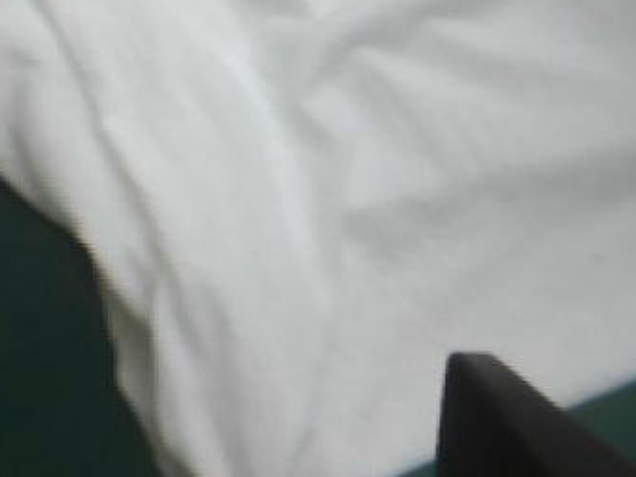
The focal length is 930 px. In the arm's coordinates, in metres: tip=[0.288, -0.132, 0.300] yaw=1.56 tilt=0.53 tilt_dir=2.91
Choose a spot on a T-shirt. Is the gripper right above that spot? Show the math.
T-shirt: pixel (372, 108)
Spot straight below the gripper: (145, 354)
Offset right in the picture ~ 0.088 m
Offset up in the picture ~ 0.089 m
Picture right, in the arm's axes = (cos(yaw), sin(yaw)) = (cos(1.56), sin(1.56)) = (0.011, 1.000)
Picture up, in the arm's axes = (-sin(yaw), cos(yaw)) = (-1.000, 0.011)
Move = offset right * picture right + offset up * picture up = 0.088 * (0.011, 1.000) + 0.089 * (-1.000, 0.011) = (-0.088, 0.089) m
New position = tip + move = (0.288, -0.132) + (-0.088, 0.089) = (0.200, -0.043) m
Distance to move = sqrt((-0.088)**2 + 0.089**2) = 0.125 m
Lined up (within 0.02 m)? 0.125 >= 0.02, so no
